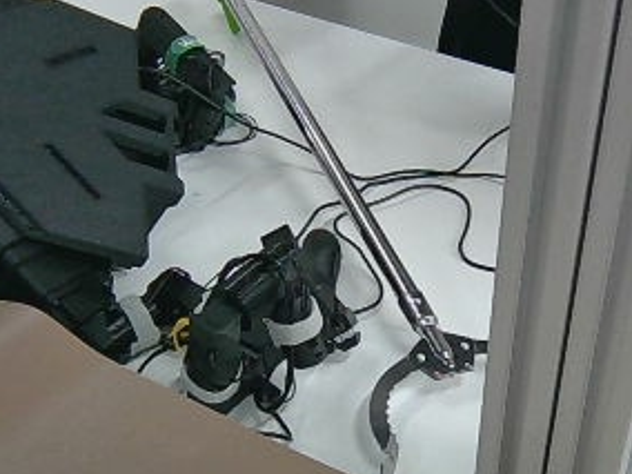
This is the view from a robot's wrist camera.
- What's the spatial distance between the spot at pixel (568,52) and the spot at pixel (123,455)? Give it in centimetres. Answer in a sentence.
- The vector from the spot at pixel (568,52) to the spot at pixel (123,455) has a length of 34.7 cm.
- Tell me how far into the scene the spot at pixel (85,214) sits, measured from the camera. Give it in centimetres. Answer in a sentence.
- In this image, the depth of the spot at pixel (85,214) is roughly 74.5 cm.
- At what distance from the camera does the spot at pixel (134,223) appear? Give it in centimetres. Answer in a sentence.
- Along the camera's viewing axis, the spot at pixel (134,223) is 76.3 cm out.
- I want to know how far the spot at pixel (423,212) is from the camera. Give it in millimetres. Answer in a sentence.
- The depth of the spot at pixel (423,212) is 952 mm.
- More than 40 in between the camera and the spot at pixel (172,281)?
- no
